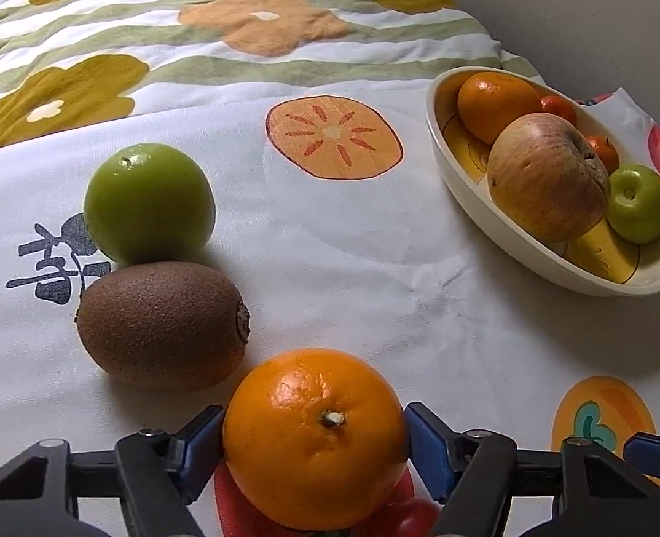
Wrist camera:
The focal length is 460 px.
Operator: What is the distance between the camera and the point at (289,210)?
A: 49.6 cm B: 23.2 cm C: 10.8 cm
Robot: B
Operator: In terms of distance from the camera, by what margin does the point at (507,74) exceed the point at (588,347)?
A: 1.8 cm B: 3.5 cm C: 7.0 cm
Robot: C
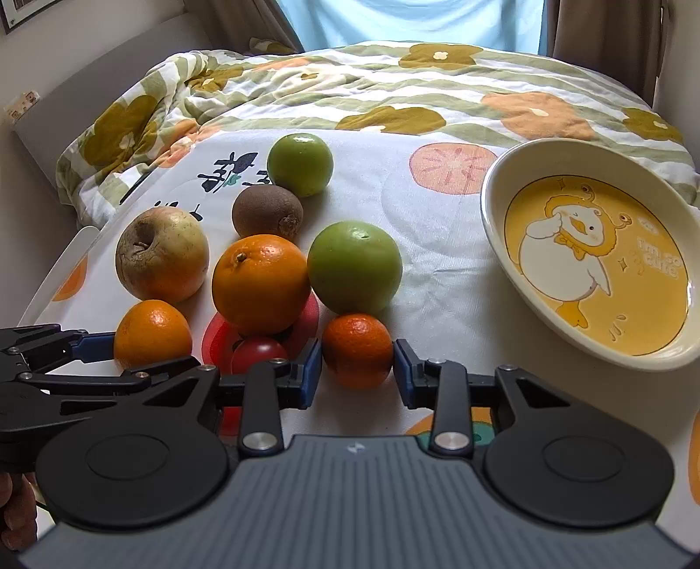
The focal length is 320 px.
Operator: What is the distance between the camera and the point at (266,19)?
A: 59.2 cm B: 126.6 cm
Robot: B
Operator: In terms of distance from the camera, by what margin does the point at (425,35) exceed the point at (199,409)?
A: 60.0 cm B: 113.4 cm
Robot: B
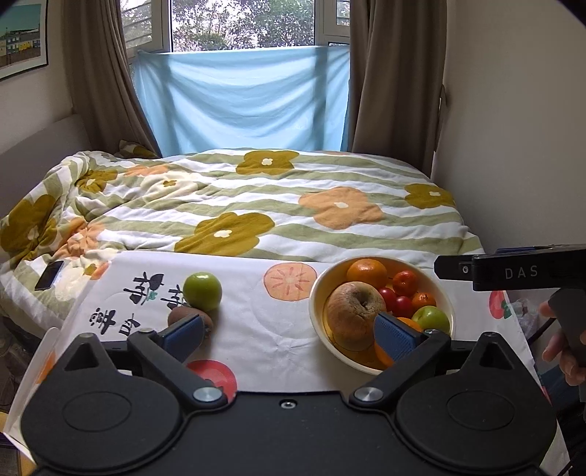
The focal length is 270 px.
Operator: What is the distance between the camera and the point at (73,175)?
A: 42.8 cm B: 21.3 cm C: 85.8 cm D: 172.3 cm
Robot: C
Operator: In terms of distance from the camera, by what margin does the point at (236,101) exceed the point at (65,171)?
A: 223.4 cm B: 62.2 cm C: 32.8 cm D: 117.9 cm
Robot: B
